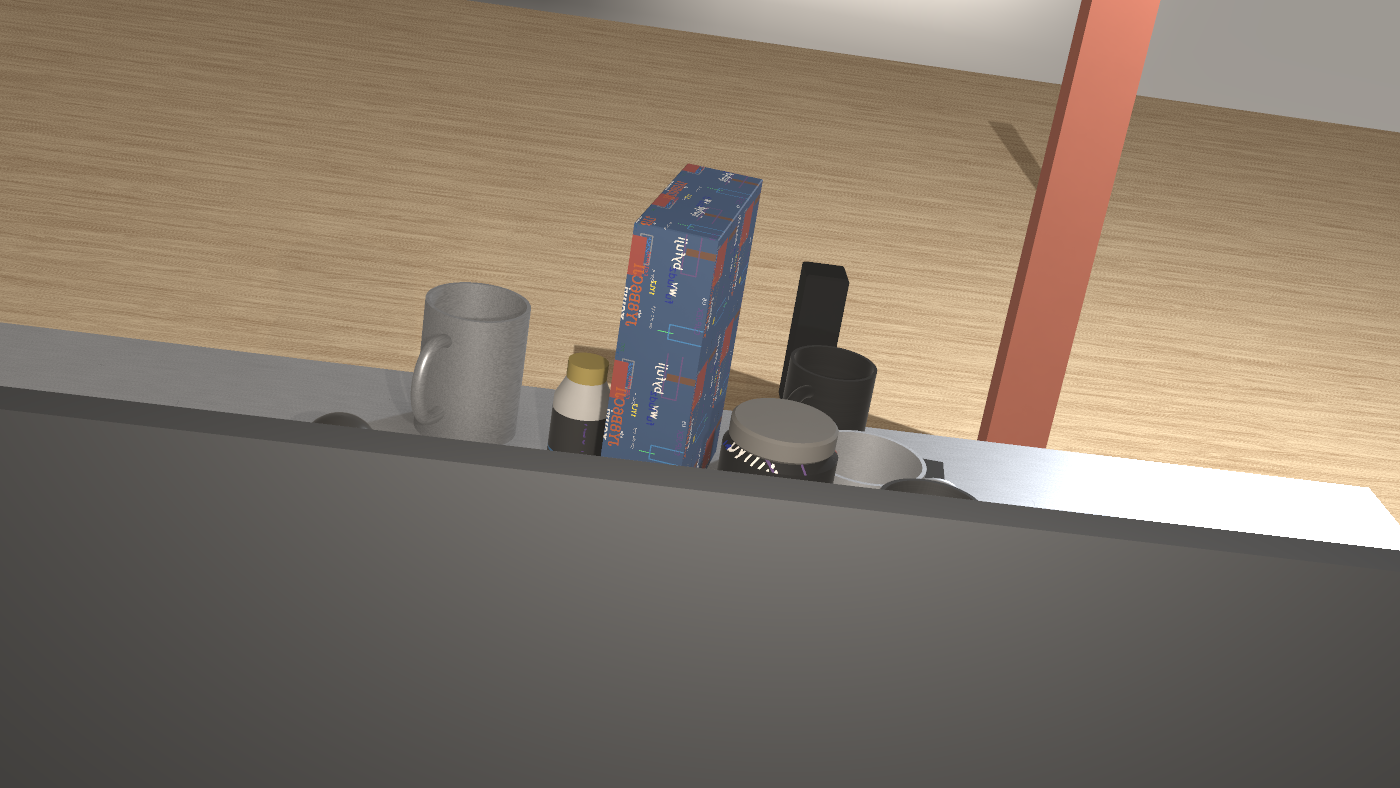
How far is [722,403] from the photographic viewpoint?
1400mm

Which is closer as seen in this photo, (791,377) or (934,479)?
(934,479)

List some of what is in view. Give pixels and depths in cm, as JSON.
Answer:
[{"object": "box", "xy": [681, 318], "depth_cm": 122.2}]

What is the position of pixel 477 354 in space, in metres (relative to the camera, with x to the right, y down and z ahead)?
(-0.165, -0.029, 1.336)

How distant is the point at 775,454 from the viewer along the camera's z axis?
1.11 meters

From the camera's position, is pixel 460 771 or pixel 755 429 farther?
pixel 755 429

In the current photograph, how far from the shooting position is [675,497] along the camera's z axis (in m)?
0.72

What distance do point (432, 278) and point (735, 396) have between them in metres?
0.68

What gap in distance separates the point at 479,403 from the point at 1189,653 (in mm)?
710

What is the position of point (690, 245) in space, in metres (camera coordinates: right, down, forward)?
(-0.006, -0.099, 1.201)

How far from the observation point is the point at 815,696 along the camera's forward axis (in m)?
0.76

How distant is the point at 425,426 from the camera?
4.499 ft

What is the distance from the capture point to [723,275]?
4.108 ft

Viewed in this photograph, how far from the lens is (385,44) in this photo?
4994mm

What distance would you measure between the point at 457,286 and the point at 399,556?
68.6 cm

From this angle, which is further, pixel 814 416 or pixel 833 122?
pixel 833 122

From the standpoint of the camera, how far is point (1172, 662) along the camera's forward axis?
0.76 metres

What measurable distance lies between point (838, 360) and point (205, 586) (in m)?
0.81
